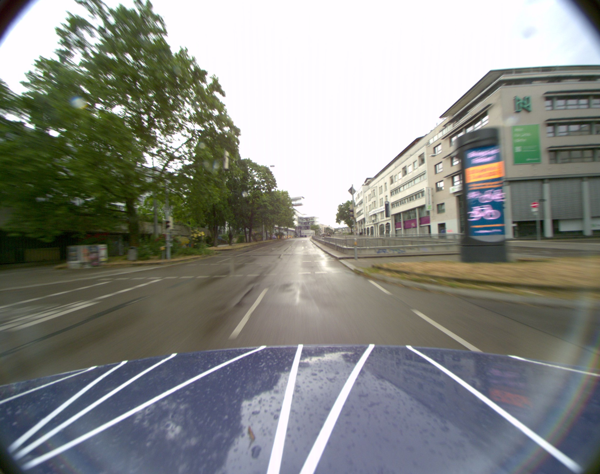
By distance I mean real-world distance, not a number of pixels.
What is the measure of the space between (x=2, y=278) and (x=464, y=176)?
74.6 feet

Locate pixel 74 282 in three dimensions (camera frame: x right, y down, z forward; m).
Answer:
(-9.76, 1.84, 9.08)

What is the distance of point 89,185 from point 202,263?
6.95 metres

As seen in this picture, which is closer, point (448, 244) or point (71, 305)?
point (71, 305)

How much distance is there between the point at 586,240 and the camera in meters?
21.1

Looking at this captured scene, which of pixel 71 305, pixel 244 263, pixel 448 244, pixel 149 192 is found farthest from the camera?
pixel 149 192

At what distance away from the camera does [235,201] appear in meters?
32.1

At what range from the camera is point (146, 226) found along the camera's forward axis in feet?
87.4

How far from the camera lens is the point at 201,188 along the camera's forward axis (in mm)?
15578

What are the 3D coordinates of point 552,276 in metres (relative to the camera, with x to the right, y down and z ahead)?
(6.72, 0.99, 5.64)

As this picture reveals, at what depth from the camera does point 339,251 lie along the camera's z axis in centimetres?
1808

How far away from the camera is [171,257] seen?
15327 millimetres

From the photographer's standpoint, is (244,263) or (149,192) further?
(149,192)

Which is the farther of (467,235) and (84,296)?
(467,235)

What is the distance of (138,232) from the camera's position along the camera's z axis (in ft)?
60.6

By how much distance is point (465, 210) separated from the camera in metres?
7.98

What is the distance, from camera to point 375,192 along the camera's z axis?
61.9 metres

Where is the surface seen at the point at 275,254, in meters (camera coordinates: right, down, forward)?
(-2.37, 1.40, 19.56)

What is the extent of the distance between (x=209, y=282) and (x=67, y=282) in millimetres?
6729

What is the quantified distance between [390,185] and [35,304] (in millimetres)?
57643

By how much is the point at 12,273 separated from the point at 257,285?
16744mm

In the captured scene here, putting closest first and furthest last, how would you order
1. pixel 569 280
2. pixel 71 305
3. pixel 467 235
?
1. pixel 569 280
2. pixel 71 305
3. pixel 467 235

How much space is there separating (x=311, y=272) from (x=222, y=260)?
9025 millimetres
